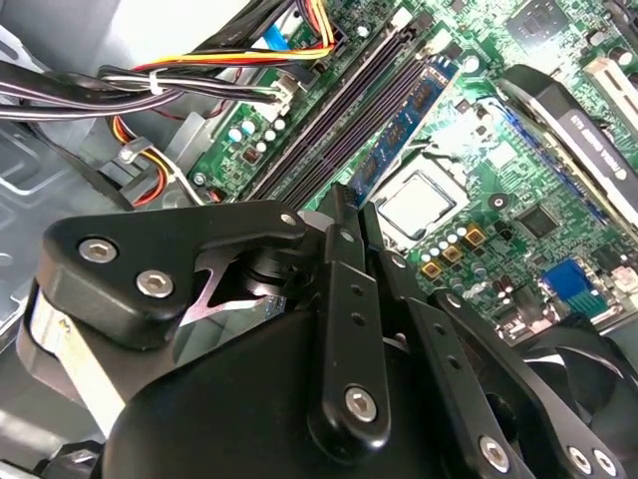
Tell me how far into the scene the surface at [72, 348] sits, measured from the camera. Tell me briefly. Answer: Relative to the camera, the surface at [72, 348] sits at a depth of 7.2 centimeters.
camera distance: the surface at [504, 202] less than the surface at [68, 314]? Answer: No.
What is the distance between the camera and the surface at [325, 386]? Tell me briefly. Answer: Seen from the camera, the surface at [325, 386] lies at a depth of 6.5 centimeters.
Say the depth of the surface at [455, 191]. Tell me briefly. Answer: The estimated depth of the surface at [455, 191] from the camera is 23.9 centimeters.
